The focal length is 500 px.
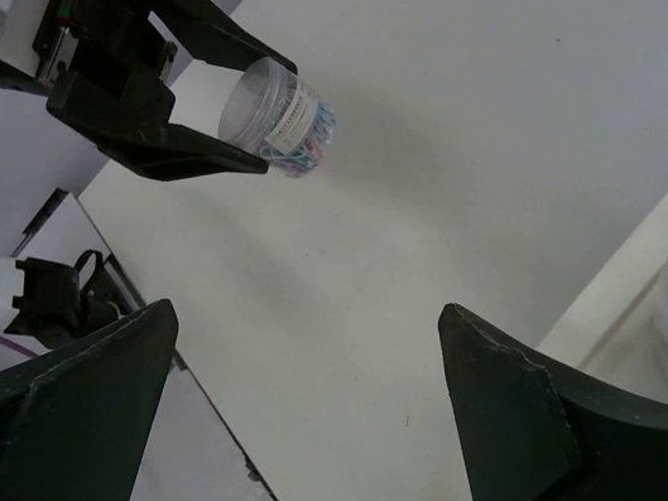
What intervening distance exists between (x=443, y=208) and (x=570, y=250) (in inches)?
4.92

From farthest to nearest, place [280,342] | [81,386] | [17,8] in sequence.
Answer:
[280,342] > [17,8] > [81,386]

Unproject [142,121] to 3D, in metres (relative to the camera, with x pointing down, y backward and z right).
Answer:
(-0.069, -0.264, -0.103)

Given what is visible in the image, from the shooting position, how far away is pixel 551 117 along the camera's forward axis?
483 mm

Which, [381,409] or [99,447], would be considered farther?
[381,409]

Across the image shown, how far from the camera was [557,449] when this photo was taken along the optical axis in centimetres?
7.5

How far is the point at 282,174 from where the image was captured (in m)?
0.617

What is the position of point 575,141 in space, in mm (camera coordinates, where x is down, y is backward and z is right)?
(-101, -462, 225)

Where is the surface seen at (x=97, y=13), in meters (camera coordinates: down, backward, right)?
(-0.123, -0.253, -0.122)

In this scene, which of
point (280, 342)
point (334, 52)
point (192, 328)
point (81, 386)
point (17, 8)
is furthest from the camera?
point (334, 52)

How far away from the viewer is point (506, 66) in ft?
1.726

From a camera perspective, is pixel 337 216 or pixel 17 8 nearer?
pixel 17 8

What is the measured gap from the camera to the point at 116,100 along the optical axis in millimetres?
254

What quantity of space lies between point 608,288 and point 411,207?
13.52 inches

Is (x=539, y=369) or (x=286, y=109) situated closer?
(x=539, y=369)

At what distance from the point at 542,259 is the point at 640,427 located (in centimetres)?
40.9

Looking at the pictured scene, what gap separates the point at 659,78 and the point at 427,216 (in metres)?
0.241

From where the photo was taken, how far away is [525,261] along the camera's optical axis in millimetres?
443

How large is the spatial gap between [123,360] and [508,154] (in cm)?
45.3

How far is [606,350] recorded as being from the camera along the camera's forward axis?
0.586ft

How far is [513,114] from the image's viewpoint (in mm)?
502

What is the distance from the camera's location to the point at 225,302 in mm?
584

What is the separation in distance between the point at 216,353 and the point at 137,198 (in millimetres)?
308
